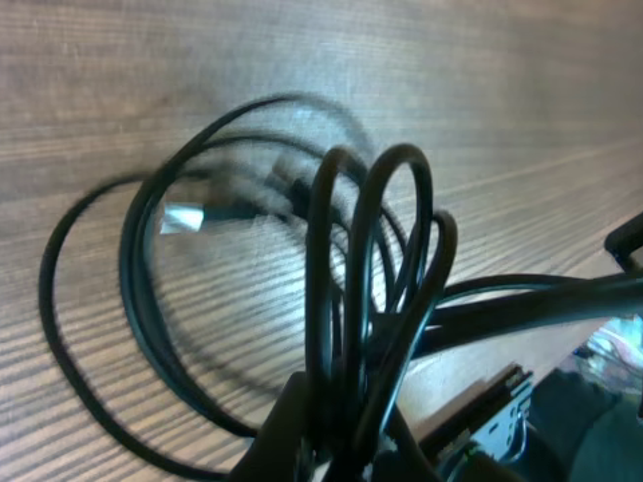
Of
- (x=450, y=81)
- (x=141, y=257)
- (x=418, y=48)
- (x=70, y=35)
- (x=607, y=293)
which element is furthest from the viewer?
(x=450, y=81)

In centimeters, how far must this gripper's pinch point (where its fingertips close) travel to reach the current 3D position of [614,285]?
6.5

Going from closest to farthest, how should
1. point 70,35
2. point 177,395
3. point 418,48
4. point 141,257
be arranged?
point 70,35
point 141,257
point 177,395
point 418,48

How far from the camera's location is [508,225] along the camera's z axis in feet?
1.230

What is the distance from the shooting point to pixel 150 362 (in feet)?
0.676

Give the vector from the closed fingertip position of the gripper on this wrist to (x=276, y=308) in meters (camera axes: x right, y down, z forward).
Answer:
(-0.027, 0.004, 0.148)

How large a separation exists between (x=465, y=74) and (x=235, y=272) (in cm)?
20.4

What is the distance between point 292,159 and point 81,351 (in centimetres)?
13.0

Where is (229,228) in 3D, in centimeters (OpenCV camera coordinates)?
(-4.4, -0.6, 21.3)

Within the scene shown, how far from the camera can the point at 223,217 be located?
0.210 metres

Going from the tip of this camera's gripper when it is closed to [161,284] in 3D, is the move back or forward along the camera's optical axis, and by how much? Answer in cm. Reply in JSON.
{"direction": "forward", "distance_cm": 10.5}

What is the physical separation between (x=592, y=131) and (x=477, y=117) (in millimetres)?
209

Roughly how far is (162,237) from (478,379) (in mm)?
340

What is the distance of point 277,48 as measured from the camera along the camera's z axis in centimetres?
20.5

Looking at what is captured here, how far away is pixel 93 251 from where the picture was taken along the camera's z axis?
179 mm

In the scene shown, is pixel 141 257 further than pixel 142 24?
Yes

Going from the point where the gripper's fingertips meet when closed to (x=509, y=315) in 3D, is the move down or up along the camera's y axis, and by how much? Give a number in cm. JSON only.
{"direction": "up", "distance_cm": 1.8}

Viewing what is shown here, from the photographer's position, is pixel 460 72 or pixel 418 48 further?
pixel 460 72

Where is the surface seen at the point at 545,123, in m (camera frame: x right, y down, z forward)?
(0.197, -0.103, 0.372)

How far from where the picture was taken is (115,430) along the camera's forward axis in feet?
0.669

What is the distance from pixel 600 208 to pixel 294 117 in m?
0.441

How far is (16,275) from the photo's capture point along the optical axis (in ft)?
0.542

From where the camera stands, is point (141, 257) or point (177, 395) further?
point (177, 395)

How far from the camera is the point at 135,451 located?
213 mm

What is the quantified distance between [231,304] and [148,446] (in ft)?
0.263

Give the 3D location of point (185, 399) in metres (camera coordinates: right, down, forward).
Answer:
(-0.069, 0.081, 0.222)

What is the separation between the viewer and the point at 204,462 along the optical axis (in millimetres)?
239
